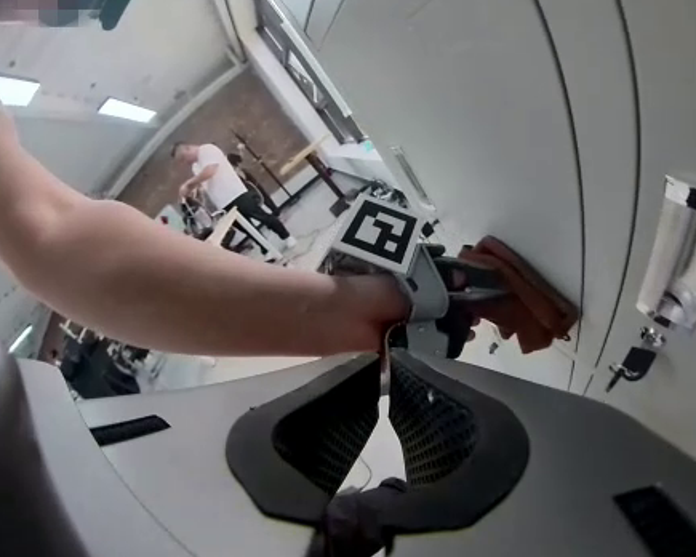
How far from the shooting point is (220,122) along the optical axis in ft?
9.540

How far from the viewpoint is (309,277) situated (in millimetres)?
195

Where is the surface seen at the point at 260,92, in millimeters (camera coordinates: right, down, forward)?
(-1345, -2588, 2772)

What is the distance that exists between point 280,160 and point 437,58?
3.805 metres

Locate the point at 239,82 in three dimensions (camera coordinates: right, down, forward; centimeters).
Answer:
(-165.1, -269.3, 265.1)

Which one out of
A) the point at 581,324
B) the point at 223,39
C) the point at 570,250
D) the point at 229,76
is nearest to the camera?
the point at 570,250

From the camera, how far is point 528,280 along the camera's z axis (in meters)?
0.190

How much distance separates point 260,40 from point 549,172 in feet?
12.369

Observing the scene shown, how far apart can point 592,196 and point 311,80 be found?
314.9 cm

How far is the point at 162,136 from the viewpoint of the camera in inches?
109.48

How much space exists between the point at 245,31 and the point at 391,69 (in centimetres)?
364.3

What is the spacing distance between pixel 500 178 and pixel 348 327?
160mm

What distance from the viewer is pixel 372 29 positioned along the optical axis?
0.119 metres

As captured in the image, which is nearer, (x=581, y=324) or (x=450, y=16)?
(x=450, y=16)

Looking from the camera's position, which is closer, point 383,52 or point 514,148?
point 514,148

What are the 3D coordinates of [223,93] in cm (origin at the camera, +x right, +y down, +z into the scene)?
(-188.5, -254.0, 269.4)

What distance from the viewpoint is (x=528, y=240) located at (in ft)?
0.540

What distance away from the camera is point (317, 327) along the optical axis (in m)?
0.189

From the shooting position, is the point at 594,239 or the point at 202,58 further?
the point at 202,58

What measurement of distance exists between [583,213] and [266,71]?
3.642 meters

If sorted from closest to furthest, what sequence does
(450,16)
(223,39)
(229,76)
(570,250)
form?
(450,16) → (570,250) → (223,39) → (229,76)

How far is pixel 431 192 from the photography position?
272mm

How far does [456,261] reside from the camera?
0.198 meters
